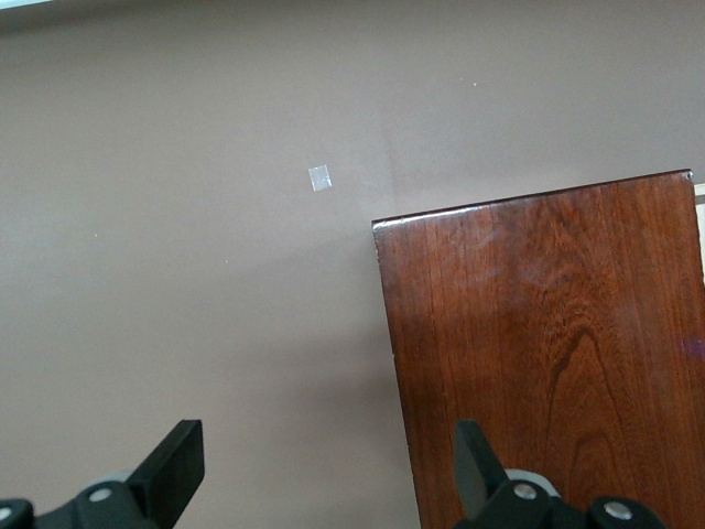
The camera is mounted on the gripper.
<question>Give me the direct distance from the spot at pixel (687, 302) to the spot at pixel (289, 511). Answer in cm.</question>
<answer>My estimate is 53.4cm.</answer>
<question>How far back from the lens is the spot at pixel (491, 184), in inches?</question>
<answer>Estimated at 21.4in.</answer>
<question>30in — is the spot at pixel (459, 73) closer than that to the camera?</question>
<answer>yes</answer>
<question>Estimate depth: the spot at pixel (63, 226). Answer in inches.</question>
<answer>Roughly 22.6in.</answer>
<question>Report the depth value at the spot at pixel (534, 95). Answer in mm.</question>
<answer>Somewhere near 532mm.</answer>
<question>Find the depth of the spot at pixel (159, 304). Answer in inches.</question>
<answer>22.6in from the camera.</answer>
